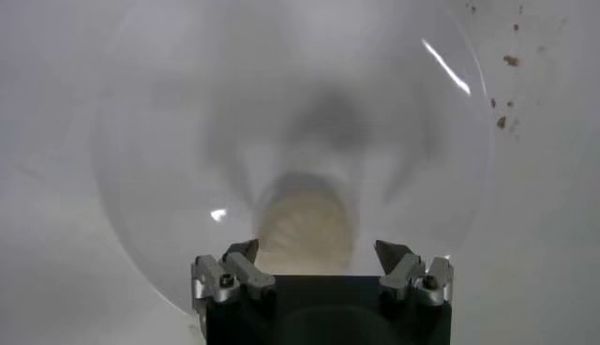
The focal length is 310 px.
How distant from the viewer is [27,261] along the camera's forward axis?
0.818ft

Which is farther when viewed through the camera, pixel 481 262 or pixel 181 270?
pixel 481 262

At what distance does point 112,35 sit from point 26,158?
12.1cm

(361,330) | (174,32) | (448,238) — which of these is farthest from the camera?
(448,238)

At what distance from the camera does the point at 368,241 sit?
27.3 centimetres

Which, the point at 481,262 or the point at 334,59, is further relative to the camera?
the point at 481,262

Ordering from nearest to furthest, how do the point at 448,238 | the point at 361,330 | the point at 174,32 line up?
1. the point at 361,330
2. the point at 174,32
3. the point at 448,238

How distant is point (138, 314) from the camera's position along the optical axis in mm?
261

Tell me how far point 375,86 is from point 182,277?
0.736 ft

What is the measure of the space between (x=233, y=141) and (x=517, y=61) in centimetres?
26.2

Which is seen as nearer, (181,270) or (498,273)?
(181,270)

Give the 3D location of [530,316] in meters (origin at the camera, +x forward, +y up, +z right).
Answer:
(0.300, -0.140, 0.223)

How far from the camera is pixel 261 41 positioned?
245 millimetres

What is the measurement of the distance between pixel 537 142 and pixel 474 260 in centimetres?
12.5

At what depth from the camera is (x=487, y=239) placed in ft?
0.944

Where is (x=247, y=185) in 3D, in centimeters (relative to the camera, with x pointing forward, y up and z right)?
(25.8, -0.9, -4.7)

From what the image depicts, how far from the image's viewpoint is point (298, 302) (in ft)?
0.470

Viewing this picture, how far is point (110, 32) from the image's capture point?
24.2cm

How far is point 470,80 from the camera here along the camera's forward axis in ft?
0.812

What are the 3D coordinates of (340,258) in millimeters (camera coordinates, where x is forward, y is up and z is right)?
(265, -73, 32)

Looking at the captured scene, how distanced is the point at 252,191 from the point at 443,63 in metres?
0.191

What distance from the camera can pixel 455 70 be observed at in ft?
0.821

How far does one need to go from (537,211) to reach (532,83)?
0.392ft
